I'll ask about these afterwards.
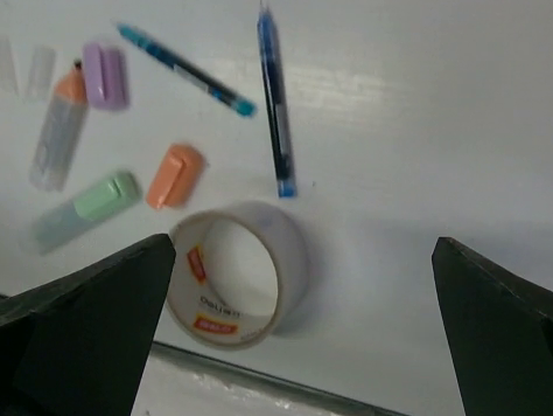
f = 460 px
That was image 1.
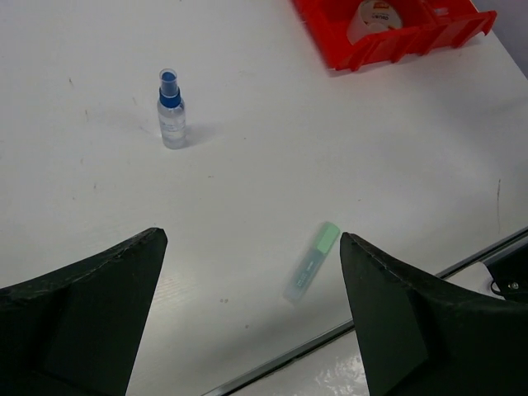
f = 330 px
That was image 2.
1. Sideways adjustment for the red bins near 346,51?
right 0.128m
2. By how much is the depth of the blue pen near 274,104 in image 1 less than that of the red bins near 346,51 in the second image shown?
0.209m
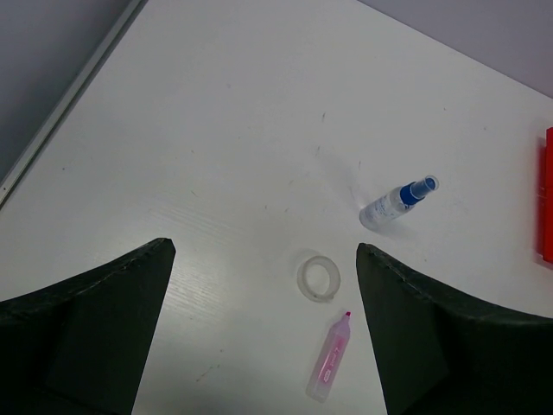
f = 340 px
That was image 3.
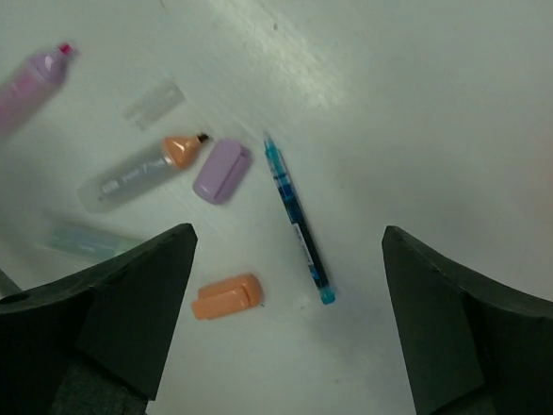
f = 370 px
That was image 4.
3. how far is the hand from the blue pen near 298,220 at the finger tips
0.095m
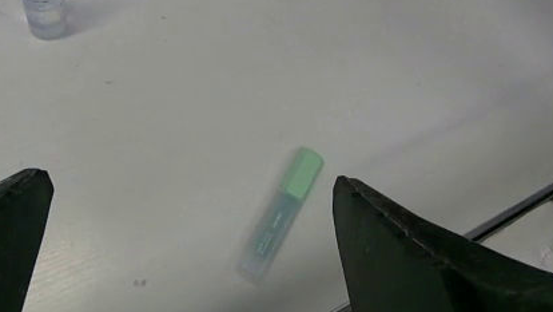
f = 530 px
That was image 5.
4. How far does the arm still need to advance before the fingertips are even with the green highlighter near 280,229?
0.121m
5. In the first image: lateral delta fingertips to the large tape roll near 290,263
left 0.011m
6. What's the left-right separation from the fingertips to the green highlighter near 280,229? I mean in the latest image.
right 0.062m
